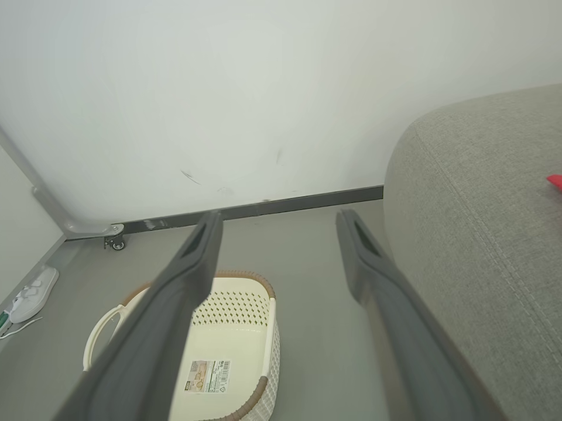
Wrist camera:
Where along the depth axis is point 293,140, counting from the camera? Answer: Close to 69.5 centimeters.
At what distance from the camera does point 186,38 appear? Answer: Maybe 55.7 centimeters.
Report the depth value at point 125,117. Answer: It's about 66.7 centimeters away.
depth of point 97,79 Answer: Maybe 61.1 centimeters.
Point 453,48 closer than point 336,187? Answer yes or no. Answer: Yes.
